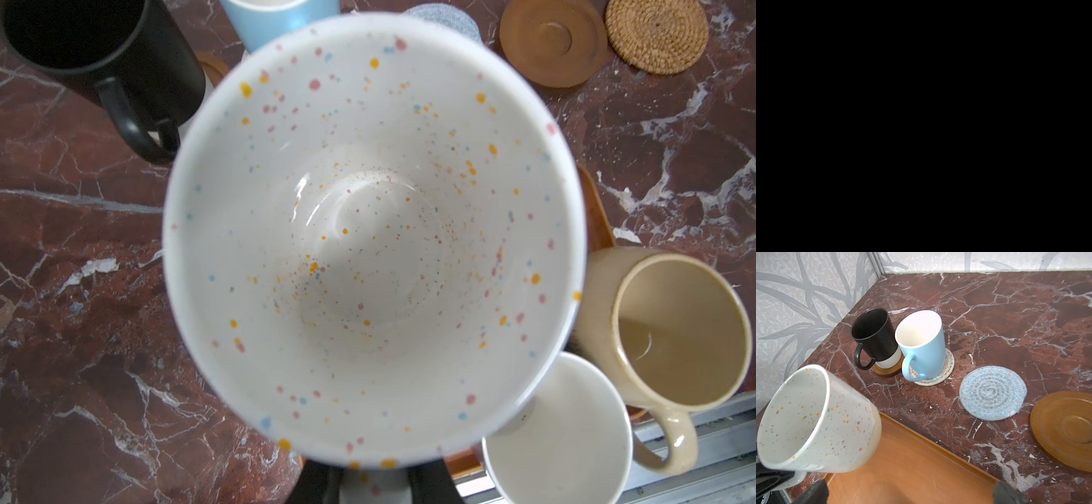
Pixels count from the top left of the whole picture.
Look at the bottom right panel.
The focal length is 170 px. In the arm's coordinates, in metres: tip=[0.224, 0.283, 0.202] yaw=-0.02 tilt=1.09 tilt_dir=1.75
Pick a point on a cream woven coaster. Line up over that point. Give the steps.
Cream woven coaster: at (946, 366)
Where the gripper would land: (952, 502)
Offset right in the picture: about 0.022 m, after correcting for the viewing angle (in raw pixels, the point is left of the landing spot)
Offset up in the picture: about 0.231 m
Picture right, in the arm's axes = (cos(yaw), sin(yaw)) = (cos(-0.02), sin(-0.02)) = (1.000, -0.020)
Picture up, in the arm's axes = (-sin(yaw), cos(yaw)) = (0.020, 1.000)
Move = offset right * picture right + offset up * picture up = 0.022 * (1.000, -0.020) + 0.231 * (0.020, 1.000) = (0.027, 0.231) m
Target = tip + move = (0.224, 0.283) + (0.027, 0.231) = (0.251, 0.514) m
Length of the move = sqrt(0.027^2 + 0.231^2) = 0.233 m
Lined up to begin with (within 0.02 m)? 0.233 >= 0.02, so no
